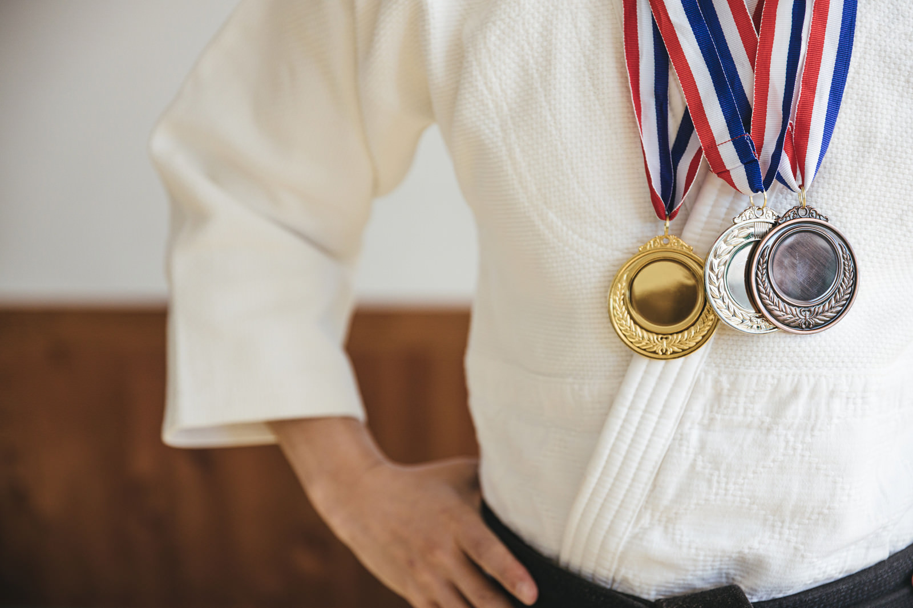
need width of the bronze medal at (803,272)
In millimetres, please. Number only.
63
Give your best guess for how wide the gold medal at (662,300) is. In millimetres, please. Number only.
60
From where this photo was taken, how far away is the gold medal at (662,300) in millimetres? Number only.
553
